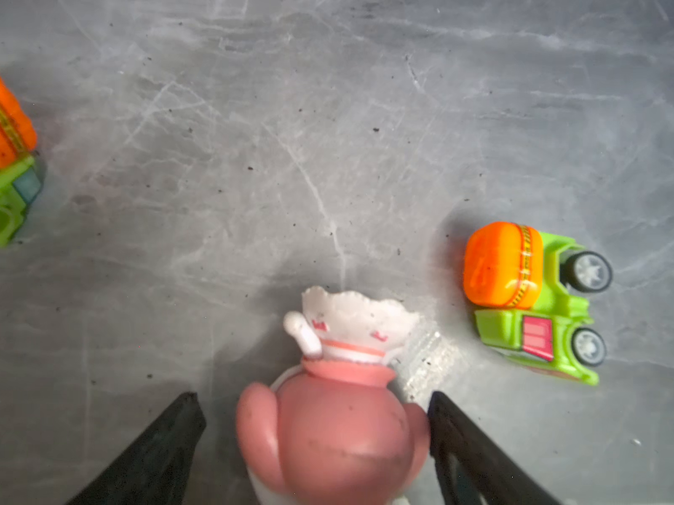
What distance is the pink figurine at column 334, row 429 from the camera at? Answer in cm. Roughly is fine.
I'd say 7 centimeters.

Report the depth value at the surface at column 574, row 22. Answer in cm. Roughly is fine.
Its depth is about 16 centimeters.

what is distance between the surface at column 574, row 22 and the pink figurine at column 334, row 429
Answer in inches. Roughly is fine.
9 inches

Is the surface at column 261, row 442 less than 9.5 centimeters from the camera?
yes

